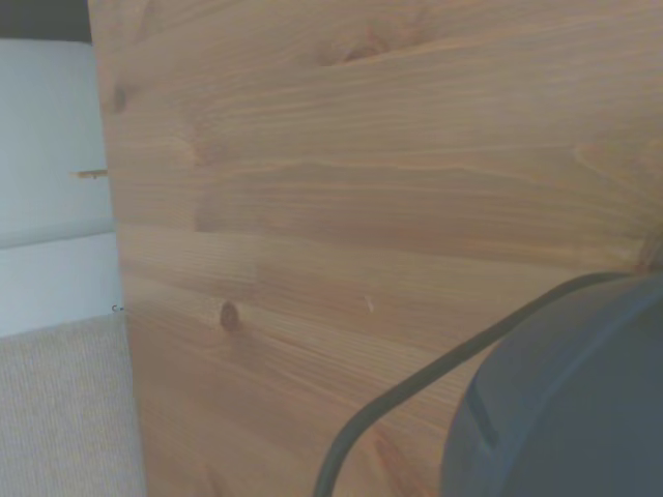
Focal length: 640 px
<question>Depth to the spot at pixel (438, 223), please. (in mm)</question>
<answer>282 millimeters</answer>
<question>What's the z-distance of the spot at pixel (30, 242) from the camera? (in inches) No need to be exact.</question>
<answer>73 inches</answer>
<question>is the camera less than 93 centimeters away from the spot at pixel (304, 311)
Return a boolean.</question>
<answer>True</answer>
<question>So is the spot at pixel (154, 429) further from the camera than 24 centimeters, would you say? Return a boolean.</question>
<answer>True</answer>
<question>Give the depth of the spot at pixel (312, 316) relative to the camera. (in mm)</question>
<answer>366 millimeters</answer>
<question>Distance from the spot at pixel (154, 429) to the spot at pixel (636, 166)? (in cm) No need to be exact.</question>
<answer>49 centimeters</answer>
